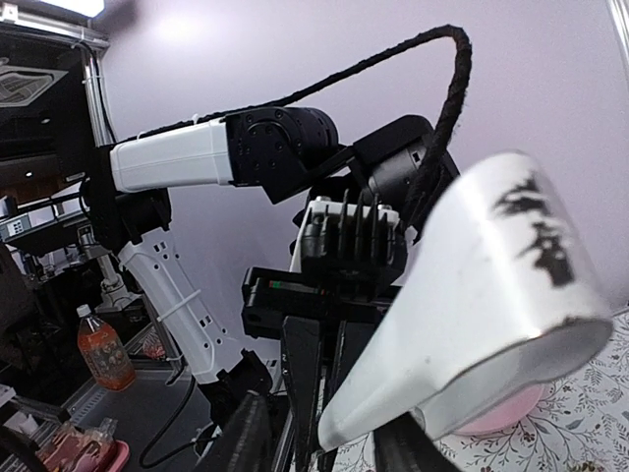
Question: how much do we shift the wrist sideways to center the fingers on the pink plate at pixel (509, 412)
Answer: Estimate: 10.1 inches to the right.

Question: vertical offset, wrist-cam image, gripper line to the pink plate at pixel (509, 412)
Answer: I'd say 10.8 inches down.

Question: How far ahead along the tool axis is the pink plate at pixel (509, 412) from the TCP?
Answer: About 6.0 inches.

